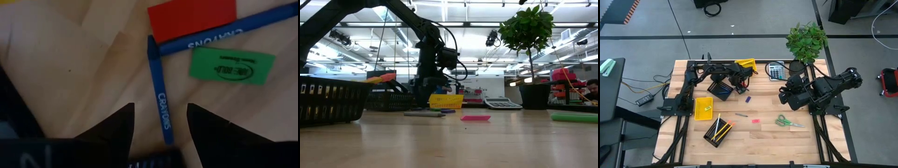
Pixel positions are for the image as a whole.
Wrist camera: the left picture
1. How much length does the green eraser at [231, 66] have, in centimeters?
I'd guess 4.9 centimeters.
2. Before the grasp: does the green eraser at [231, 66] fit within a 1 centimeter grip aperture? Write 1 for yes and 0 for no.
0
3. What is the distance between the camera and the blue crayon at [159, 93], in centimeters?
Looks like 10.7 centimeters.
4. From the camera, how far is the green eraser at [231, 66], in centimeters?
The camera is 9.5 centimeters from the green eraser at [231, 66].
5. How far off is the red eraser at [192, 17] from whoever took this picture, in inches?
About 3.3 inches.
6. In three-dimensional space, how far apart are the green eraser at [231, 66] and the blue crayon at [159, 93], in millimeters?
Close to 50 millimeters.
